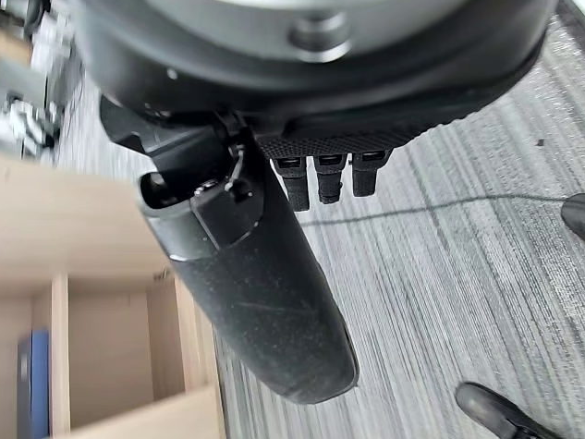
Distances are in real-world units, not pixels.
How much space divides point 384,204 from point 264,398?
0.65 meters

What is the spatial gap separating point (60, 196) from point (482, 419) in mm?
853

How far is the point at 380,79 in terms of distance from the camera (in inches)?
1.88

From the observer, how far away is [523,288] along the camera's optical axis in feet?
1.52

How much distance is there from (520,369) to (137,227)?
2.678 feet

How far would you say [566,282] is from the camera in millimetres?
432

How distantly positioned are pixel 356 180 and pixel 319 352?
0.401 ft

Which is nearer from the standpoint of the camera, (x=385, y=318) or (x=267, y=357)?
(x=267, y=357)

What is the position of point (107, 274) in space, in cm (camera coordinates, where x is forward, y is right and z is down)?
(83.5, -56.1, 16.5)

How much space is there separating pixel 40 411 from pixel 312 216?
2.776ft

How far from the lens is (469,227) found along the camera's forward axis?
524 millimetres

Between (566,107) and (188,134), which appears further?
(566,107)

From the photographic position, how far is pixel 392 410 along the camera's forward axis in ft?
1.88

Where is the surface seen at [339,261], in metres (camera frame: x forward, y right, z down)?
(0.691, 0.117, 0.104)

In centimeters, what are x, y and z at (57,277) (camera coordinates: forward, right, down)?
(74.1, -63.4, 15.7)

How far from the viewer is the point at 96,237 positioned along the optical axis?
645 millimetres

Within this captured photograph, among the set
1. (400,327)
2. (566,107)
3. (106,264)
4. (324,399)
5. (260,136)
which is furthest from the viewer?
(106,264)

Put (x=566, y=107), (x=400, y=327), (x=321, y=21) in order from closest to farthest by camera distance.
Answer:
1. (x=321, y=21)
2. (x=566, y=107)
3. (x=400, y=327)

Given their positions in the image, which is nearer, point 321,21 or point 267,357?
point 321,21

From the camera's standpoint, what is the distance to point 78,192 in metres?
0.51

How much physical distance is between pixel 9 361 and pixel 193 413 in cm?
57.0

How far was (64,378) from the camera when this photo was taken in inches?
26.40

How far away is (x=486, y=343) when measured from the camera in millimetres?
487
